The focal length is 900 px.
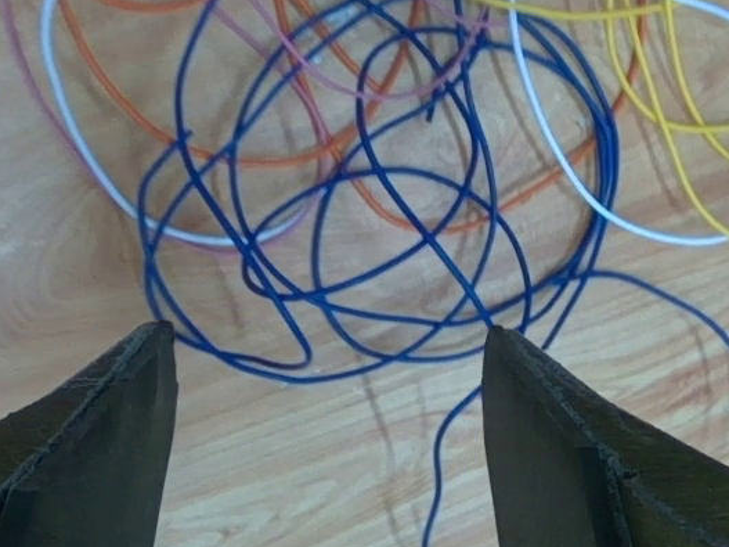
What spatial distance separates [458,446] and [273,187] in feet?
0.331

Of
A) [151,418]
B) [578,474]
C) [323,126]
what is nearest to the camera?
[578,474]

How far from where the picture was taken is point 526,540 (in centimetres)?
11.6

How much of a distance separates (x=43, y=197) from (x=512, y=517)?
15.6 centimetres

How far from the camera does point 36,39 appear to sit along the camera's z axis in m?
0.220

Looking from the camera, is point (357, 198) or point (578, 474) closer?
point (578, 474)

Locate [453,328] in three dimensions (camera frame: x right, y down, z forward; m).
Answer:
(0.026, 0.016, 0.271)

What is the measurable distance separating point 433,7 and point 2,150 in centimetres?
12.1

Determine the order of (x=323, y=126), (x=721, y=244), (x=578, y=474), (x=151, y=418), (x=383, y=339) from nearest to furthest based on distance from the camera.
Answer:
(x=578, y=474) < (x=151, y=418) < (x=323, y=126) < (x=383, y=339) < (x=721, y=244)

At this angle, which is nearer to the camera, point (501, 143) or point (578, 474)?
point (578, 474)

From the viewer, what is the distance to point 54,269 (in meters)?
0.235

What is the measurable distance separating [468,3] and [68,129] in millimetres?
113

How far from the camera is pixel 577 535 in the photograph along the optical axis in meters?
0.093

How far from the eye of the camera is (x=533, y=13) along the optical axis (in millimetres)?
249

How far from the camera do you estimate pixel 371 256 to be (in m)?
0.259

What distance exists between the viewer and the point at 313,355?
26.1cm

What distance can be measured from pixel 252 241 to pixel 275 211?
11 mm

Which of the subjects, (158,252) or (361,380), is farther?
(361,380)

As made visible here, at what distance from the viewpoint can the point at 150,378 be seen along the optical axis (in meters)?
0.126

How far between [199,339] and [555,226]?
0.110 m

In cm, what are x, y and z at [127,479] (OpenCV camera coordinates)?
(-3.0, 2.6, 11.4)

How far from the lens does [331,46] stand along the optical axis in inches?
9.44

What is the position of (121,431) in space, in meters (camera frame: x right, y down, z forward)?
(-0.030, 0.019, 0.110)
